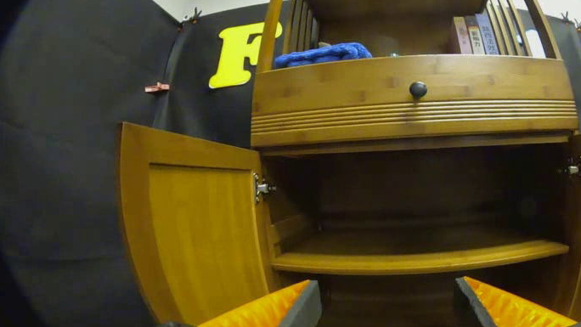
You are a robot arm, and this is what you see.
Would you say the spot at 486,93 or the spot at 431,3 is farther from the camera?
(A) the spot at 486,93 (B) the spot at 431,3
(B)
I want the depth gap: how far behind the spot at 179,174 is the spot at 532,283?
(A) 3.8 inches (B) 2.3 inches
(A)
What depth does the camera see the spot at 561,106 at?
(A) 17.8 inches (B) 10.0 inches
(B)
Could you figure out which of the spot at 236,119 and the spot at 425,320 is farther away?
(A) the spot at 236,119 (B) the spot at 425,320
(A)
